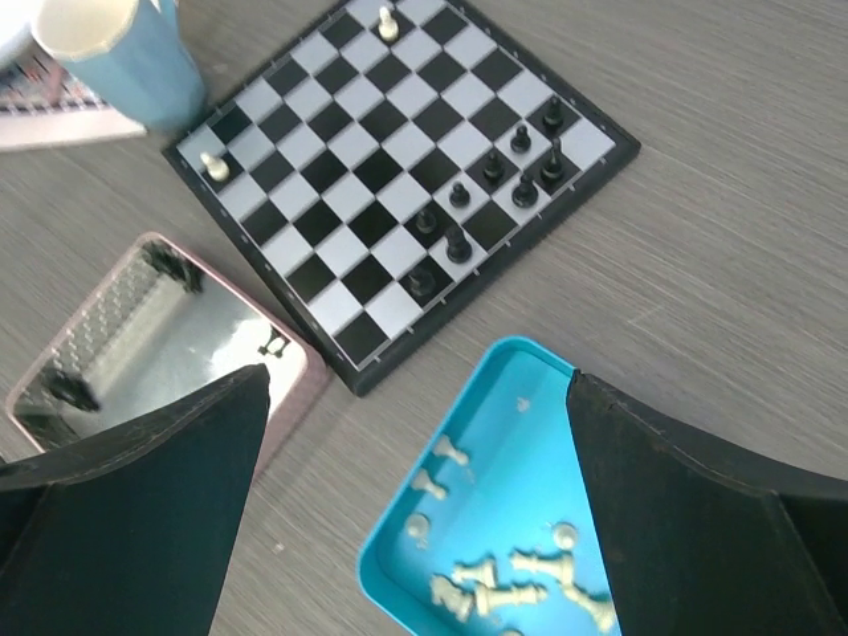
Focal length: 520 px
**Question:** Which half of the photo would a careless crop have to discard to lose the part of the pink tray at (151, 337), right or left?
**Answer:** Left

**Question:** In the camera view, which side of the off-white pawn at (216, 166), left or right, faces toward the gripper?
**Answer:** Right

